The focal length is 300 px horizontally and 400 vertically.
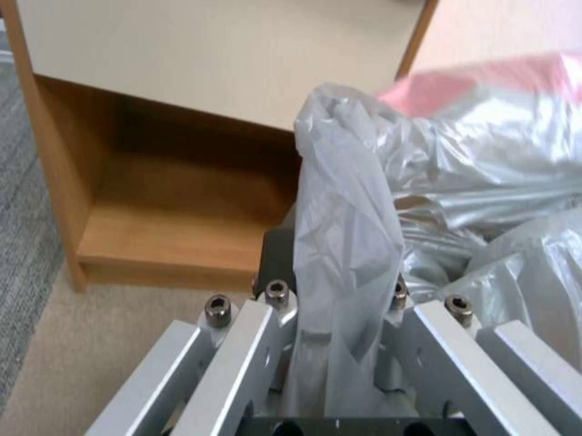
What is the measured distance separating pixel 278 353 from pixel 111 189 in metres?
0.504

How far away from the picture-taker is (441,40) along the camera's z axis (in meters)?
0.704

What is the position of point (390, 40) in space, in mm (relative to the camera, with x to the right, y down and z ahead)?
(103, -138, 305)

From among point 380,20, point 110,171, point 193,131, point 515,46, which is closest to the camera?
point 380,20

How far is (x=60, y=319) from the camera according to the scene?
426 mm

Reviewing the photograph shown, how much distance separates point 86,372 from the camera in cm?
40.1

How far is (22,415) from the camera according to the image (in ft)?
1.172

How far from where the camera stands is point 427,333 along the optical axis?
8.0 cm

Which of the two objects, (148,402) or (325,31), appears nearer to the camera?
(148,402)

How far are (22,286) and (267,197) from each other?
404mm

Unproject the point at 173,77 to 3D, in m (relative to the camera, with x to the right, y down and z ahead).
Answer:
(-0.122, -0.109, 0.303)

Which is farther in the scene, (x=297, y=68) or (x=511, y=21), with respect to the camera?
(x=511, y=21)

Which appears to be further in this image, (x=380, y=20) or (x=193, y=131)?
(x=193, y=131)

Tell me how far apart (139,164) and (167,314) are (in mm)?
219

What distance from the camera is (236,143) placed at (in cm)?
66.7

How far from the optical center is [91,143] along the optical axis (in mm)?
442

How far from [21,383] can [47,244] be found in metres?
0.176

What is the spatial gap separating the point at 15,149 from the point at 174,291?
393 mm

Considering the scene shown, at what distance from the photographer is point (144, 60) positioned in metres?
0.290

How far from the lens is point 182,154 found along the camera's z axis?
59.6 centimetres

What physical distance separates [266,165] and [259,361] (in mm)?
591

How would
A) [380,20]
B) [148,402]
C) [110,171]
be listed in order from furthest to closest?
[110,171]
[380,20]
[148,402]

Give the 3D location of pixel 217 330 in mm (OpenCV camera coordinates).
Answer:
(-23, 26, 92)
